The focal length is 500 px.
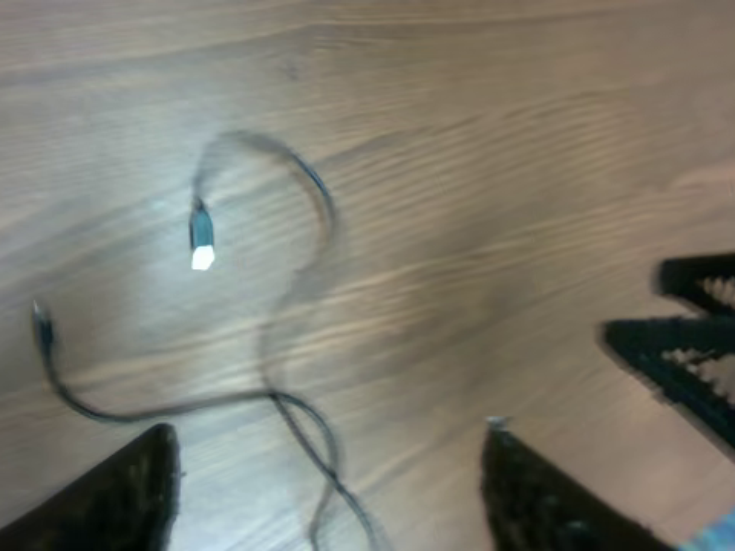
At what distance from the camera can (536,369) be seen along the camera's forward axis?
521 mm

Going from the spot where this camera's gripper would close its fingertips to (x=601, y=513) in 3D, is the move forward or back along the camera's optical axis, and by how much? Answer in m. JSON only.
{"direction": "back", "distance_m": 0.030}

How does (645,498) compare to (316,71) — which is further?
(645,498)

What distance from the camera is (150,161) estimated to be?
1.197ft

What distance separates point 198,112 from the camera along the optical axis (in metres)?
0.380

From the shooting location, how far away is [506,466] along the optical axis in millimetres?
87

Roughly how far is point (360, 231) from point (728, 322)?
0.965 feet

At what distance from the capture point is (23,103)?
0.329m

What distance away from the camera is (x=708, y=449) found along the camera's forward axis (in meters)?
0.636

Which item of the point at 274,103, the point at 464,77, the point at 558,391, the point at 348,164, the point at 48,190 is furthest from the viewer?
the point at 558,391

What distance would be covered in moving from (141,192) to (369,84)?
0.217 metres

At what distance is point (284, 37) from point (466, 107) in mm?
184

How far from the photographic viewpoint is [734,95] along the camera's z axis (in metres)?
0.659

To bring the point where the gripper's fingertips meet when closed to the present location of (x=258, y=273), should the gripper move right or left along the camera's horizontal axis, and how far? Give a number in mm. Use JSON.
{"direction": "left", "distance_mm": 82}

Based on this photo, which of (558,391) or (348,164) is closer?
(348,164)

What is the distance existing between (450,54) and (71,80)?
0.329m

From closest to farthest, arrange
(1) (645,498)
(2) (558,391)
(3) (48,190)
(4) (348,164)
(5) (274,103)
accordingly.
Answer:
(3) (48,190) → (5) (274,103) → (4) (348,164) → (2) (558,391) → (1) (645,498)

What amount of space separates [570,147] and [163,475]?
0.547 meters

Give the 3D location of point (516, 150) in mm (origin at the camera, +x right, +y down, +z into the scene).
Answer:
(150, -126, 511)

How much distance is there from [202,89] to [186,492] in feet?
1.030

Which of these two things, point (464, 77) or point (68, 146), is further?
point (464, 77)

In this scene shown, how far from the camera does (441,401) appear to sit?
473 mm

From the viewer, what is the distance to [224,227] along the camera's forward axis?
38.8 cm

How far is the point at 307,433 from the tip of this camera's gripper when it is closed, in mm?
340

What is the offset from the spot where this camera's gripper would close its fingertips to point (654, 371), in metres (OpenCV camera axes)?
(0.118, 0.003, 0.104)

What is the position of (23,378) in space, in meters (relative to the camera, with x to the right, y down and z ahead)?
(-0.240, 0.072, 0.330)

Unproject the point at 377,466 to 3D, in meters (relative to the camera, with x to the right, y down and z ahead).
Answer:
(0.008, 0.170, 0.445)
